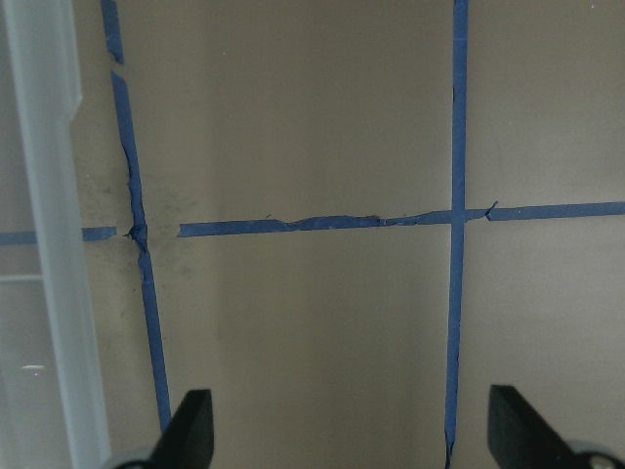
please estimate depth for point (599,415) 39.5cm
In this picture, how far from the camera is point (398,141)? 33.1cm
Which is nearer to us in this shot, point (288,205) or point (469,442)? point (288,205)
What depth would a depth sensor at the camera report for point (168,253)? 34.2cm
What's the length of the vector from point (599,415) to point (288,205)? 33.0cm
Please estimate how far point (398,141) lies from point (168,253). 19.2cm
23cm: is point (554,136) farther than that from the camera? yes
